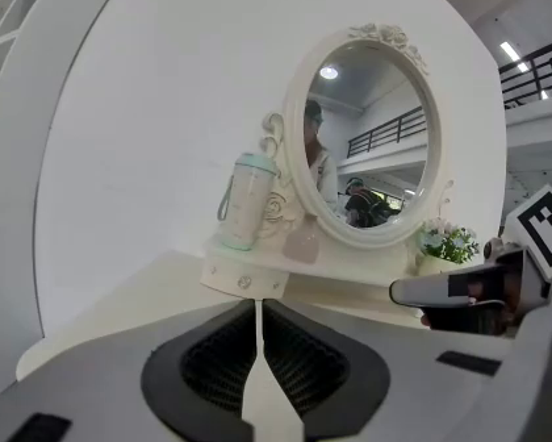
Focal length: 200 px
Now determine: point x=343, y=169 or the little drawer located at x=245, y=282, which is farther from the camera?
Answer: The more distant is point x=343, y=169.
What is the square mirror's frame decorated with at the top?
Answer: Carved flowers, but the mirror is oval
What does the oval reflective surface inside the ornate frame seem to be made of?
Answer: Mirrored glass
Is it the case that point x=379, y=124 lies farther from the camera than point x=184, y=90? (Y/N)
Answer: Y
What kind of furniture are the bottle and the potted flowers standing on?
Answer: They are on a white vanity table with ornate decoration.
